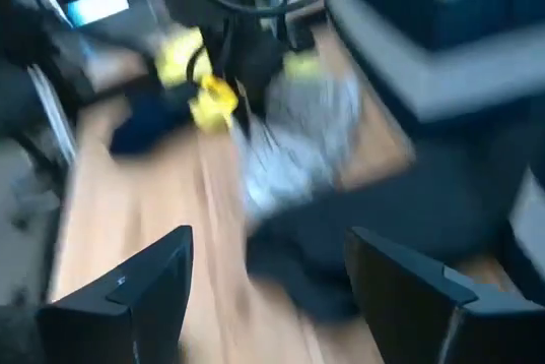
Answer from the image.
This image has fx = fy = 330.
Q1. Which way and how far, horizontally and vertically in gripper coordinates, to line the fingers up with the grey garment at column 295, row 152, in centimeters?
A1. right: 5.6 cm, down: 5.6 cm

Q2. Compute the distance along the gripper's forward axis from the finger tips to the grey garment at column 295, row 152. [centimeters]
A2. around 31.8 cm

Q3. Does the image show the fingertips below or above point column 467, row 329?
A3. above

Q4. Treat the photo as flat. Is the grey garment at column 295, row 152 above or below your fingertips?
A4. above

